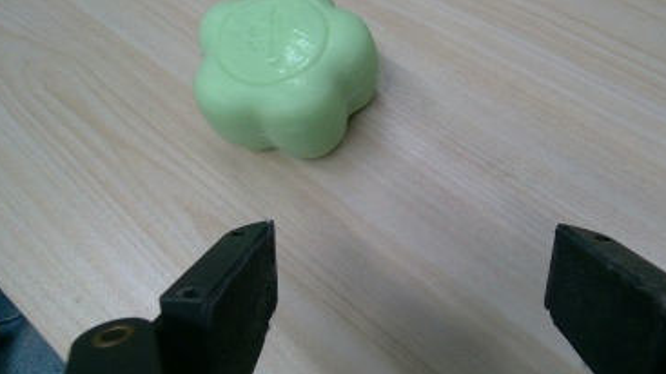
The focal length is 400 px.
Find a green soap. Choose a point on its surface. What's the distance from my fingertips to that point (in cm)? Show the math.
Where the fingertips would meet: pixel (404, 238), depth: about 11.2 cm
Green soap: pixel (287, 75), depth: about 12.6 cm
Ahead = object depth - fingertip depth = 12.6 - 11.2 = 1.4 cm
Right of the fingertips: about -3.6 cm
Down from the fingertips: about -5.1 cm
Distance = sqrt(ahead^2 + right^2 + down^2) = sqrt(1.4^2 + (-3.6)^2 + (-5.1)^2) = 6.4 cm
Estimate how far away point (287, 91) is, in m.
0.125
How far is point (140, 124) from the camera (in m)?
0.169
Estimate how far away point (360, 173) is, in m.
0.153
